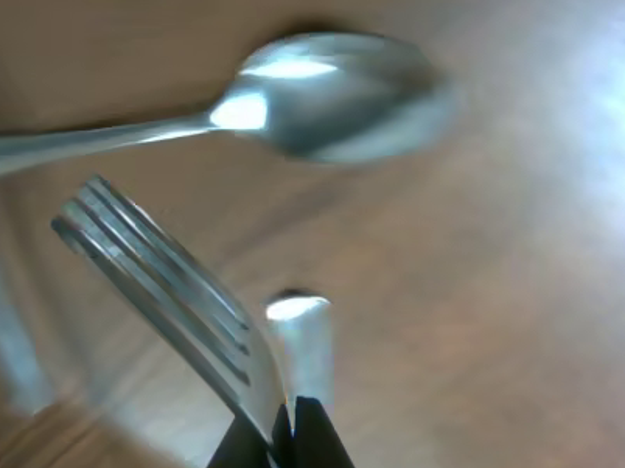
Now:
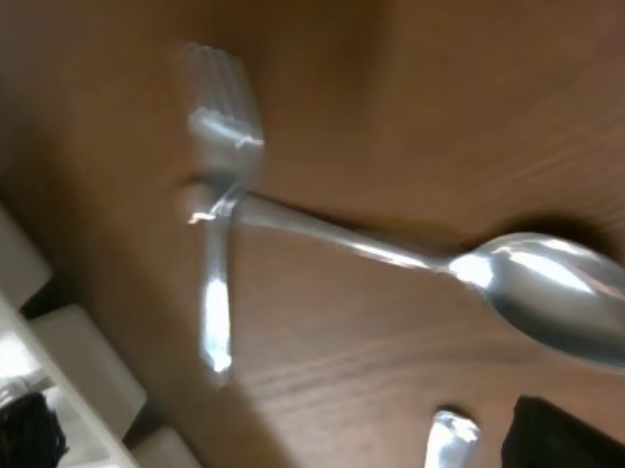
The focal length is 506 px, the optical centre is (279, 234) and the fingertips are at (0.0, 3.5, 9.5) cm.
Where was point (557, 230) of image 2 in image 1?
[289, 31]
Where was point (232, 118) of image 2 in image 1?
out of view
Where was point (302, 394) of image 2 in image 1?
[139, 362]
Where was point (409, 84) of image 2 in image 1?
out of view
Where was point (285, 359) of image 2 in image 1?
[106, 328]
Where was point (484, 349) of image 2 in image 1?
[287, 208]
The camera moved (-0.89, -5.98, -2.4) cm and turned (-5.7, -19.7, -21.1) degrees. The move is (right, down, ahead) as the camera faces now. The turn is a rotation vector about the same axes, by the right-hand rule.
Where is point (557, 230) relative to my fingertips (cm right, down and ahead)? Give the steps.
Same point in image 1: (289, 31)
Lens distortion: small
Without the rotation = (289, 31) rotated by (5.7, 19.7, 21.1) degrees = (570, 2)
Parallax in y = 2 - 230 = -228 px
Pixels from centre = 2 - 234 = -232 px
Depth = (focal length * move down - pixels from centre * move ahead) / parallax = (506 * (-5.98) - (-232) * (-2.4)) / (-228) = (-3025.88 - 556.8) / (-228) = -3582.68 / (-228) = 15.7 cm
Right of the camera = (x - centre x) * depth / focal length = (557 - 279) * 15.7 / 506 = 8.6 cm
Down from the camera = (y - centre y) * depth / focal length = (230 - 234) * 15.7 / 506 = -0.1 cm
From the fingertips = (right, down, depth) - fingertips = (8.6, -0.1, 15.7) - (0.0, 3.5, 9.5) = (8.6, -3.6, 6.2) cm
If I closed now, would that point be between the fingertips? no
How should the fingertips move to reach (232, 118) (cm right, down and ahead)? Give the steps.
Same point in image 1: out of view, so can't triangulate
Depth by eye ≈ 20.3 cm
Right of the camera = (x - centre x) * depth / focal length = (232 - 279) * 20.3 / 506 = -1.9 cm
Down from the camera = (y - centre y) * depth / focal length = (118 - 234) * 20.3 / 506 = -4.7 cm
From the fingertips = (right, down, depth) - fingertips = (-1.9, -4.7, 20.3) - (0.0, 3.5, 9.5) = (-1.9, -8.2, 10.8) cm
If I closed now, would that point be between the fingertips? no
